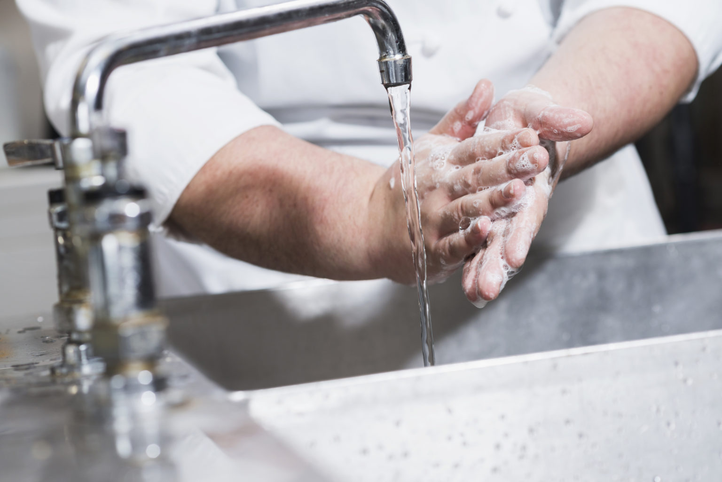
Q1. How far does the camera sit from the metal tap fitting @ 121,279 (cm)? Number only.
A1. 52.0

